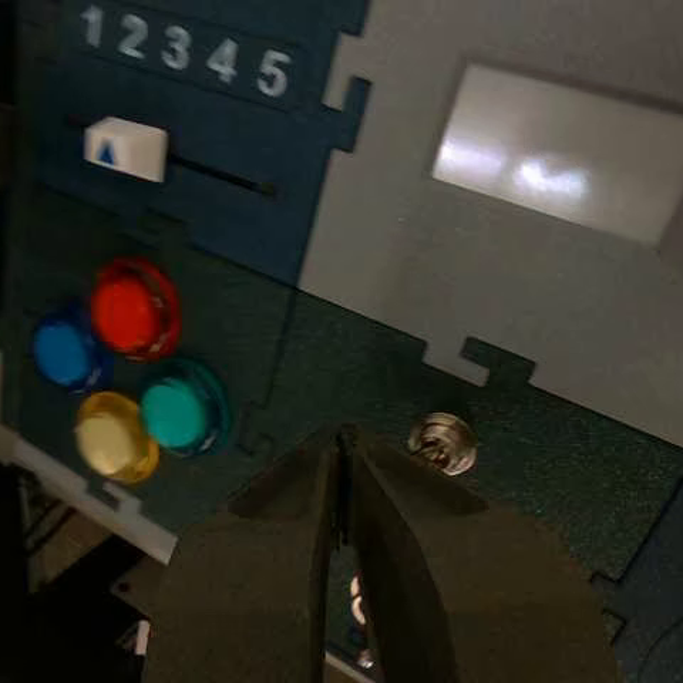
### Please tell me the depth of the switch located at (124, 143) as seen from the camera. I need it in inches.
6 inches.

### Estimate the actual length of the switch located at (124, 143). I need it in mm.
22 millimeters.

